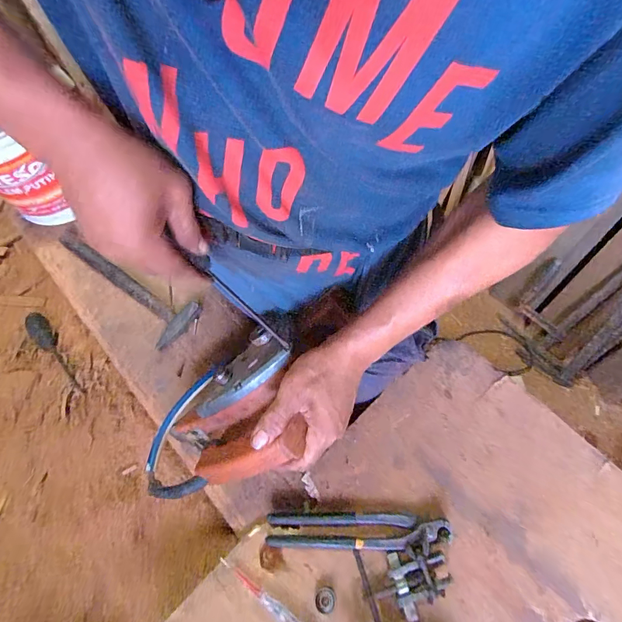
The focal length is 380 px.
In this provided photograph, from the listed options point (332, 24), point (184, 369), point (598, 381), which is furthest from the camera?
point (598, 381)

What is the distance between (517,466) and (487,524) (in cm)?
8.6

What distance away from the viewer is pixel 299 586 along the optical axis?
47.5 centimetres

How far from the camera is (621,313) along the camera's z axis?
3.487 feet

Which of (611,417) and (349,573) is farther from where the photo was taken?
(611,417)

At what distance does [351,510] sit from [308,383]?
0.217 metres

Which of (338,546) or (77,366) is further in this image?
(77,366)

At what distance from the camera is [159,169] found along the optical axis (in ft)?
0.934

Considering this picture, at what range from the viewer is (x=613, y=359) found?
121.0 centimetres

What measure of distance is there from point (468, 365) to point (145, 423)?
1.719 feet

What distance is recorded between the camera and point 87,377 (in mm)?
724

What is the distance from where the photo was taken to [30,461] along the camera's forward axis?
68.7 centimetres

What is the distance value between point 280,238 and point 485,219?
178 mm

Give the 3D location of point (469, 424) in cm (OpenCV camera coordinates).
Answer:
(22.0, 15.6, 53.9)

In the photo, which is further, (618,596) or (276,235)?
(618,596)

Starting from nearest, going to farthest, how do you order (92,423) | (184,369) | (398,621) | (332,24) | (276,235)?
(332,24), (276,235), (398,621), (184,369), (92,423)

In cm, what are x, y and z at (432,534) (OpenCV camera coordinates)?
(14.6, 26.5, 47.4)

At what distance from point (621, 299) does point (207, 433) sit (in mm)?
1175

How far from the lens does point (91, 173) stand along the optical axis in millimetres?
274

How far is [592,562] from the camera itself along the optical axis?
18.61 inches

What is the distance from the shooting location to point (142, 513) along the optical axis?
24.10 inches

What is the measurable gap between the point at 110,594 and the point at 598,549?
649 mm

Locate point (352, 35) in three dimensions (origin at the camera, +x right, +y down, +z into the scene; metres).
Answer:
(0.019, -0.125, 0.166)
